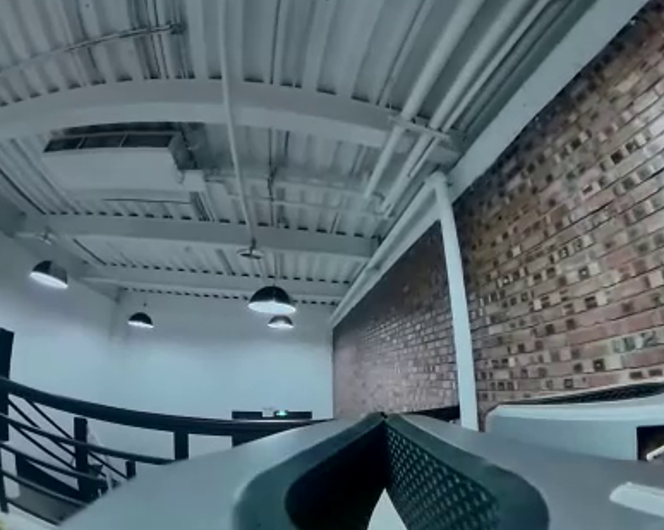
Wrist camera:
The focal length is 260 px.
depth at pixel column 278, row 83 (meters): 1.63
pixel column 465, row 177 depth (from camera) (meters): 1.62
distance camera to pixel column 356, row 204 (meters): 2.84
camera-to-pixel column 400, row 210 distance (meters): 2.72
